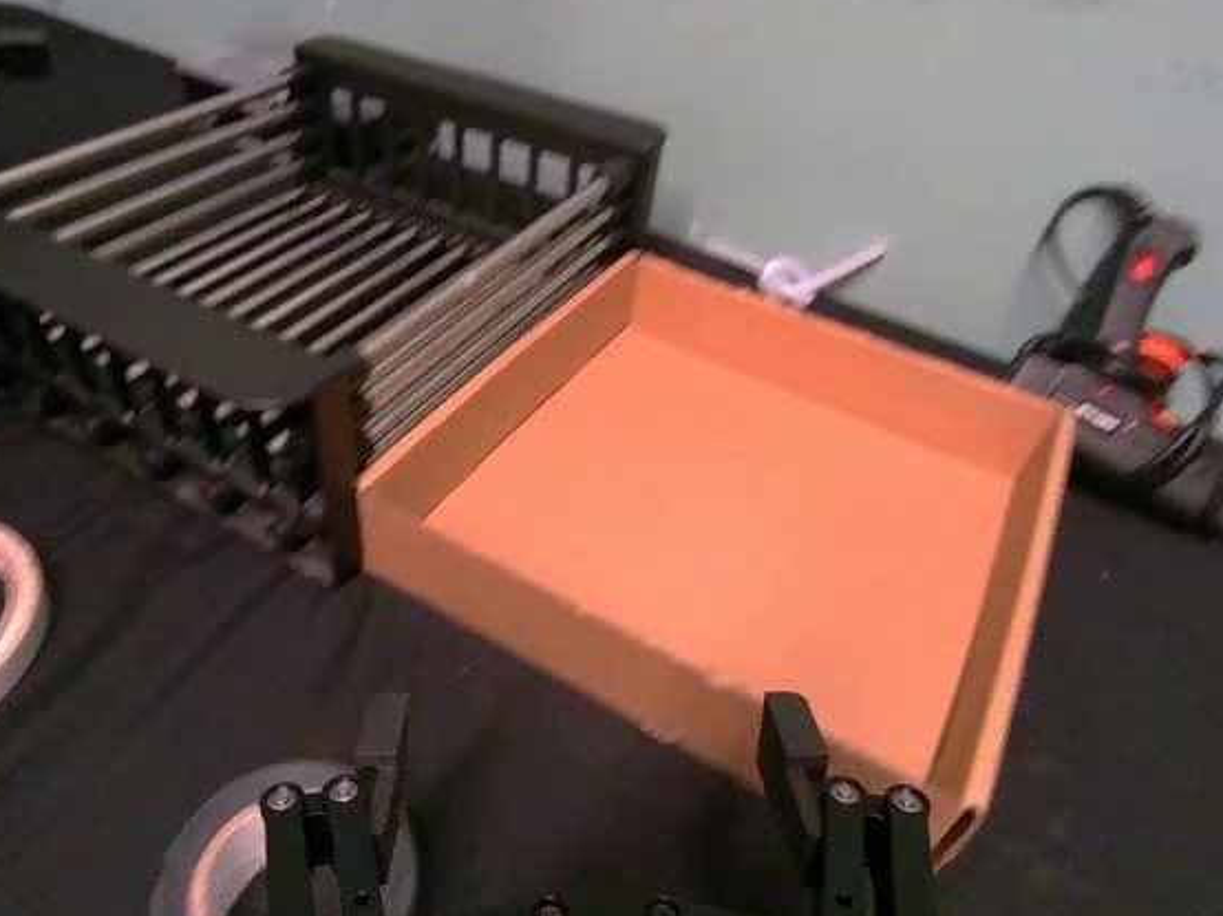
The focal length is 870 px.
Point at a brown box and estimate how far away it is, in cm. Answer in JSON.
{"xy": [707, 499], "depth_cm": 34.3}
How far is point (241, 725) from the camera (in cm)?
25.5
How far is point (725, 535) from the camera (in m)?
0.329
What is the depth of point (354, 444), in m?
0.274
